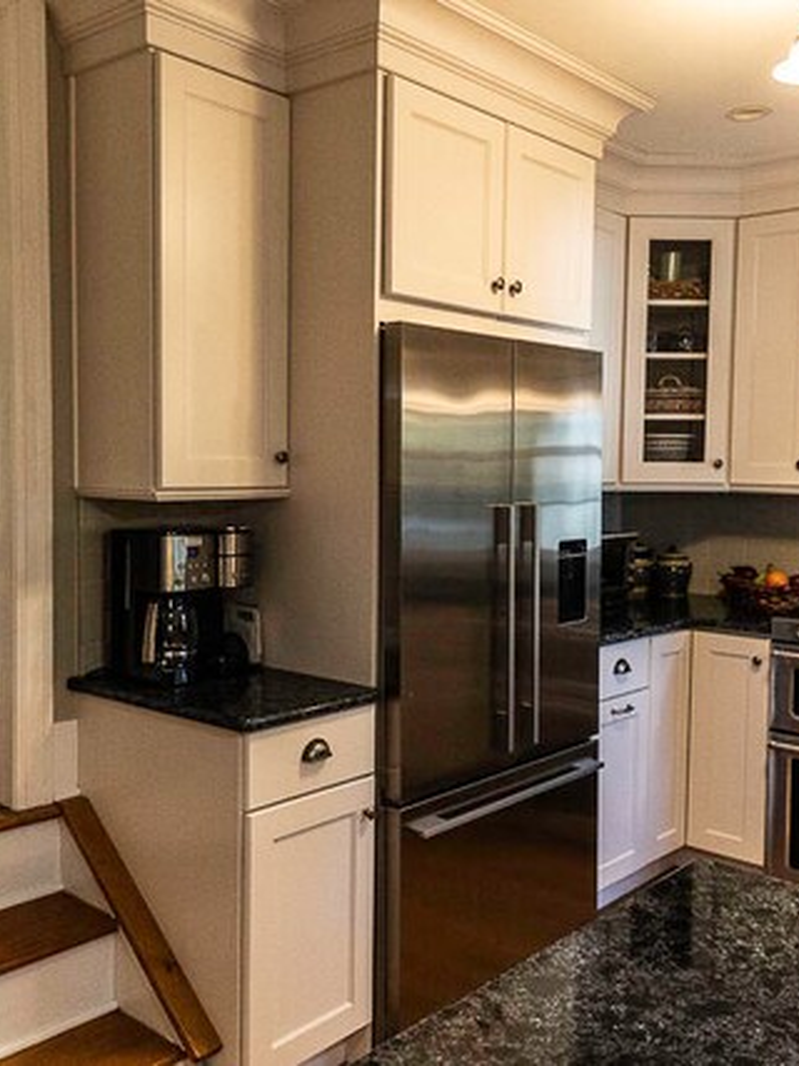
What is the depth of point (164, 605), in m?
2.541
